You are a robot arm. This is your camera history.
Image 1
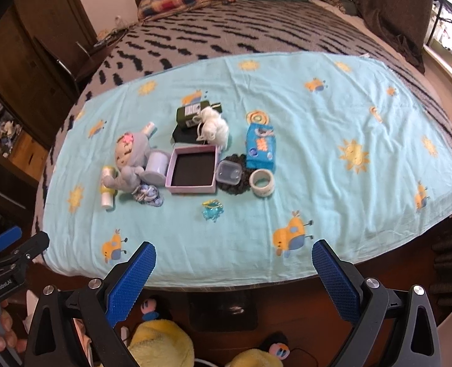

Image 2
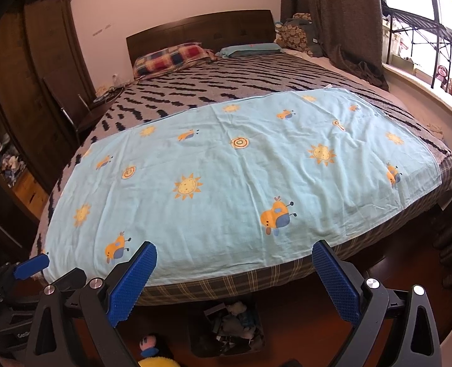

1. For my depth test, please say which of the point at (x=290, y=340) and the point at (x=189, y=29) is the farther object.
point at (x=189, y=29)
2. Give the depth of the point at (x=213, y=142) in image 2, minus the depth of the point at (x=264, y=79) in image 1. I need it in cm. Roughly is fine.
7
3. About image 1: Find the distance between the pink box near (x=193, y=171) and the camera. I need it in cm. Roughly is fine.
31
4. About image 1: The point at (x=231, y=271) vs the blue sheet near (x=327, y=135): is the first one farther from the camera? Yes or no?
no
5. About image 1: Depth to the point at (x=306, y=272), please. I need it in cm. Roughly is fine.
26
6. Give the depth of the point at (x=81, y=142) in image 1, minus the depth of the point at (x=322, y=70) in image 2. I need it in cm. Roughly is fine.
-53
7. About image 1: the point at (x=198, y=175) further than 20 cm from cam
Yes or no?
yes
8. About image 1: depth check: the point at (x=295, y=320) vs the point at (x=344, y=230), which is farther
point at (x=295, y=320)
